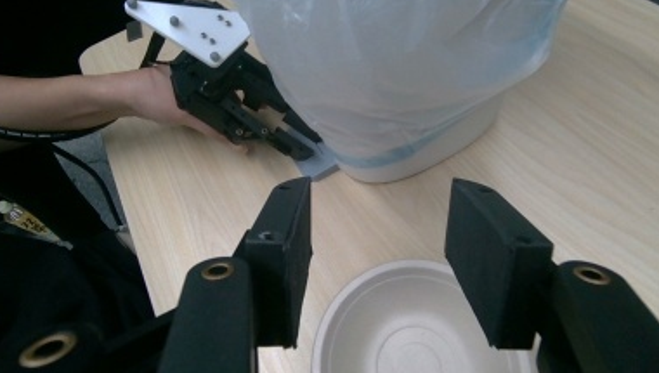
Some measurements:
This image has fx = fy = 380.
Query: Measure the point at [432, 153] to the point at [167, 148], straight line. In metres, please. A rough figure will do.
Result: I'd say 0.29 m.
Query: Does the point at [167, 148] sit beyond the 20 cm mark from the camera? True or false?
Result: true
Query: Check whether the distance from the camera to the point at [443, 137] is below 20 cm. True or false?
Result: false
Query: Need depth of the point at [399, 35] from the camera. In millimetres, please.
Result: 177 mm from the camera.
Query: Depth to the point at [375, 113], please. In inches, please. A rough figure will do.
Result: About 9 in from the camera.
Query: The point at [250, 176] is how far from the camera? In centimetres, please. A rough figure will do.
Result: I'd estimate 38 cm.
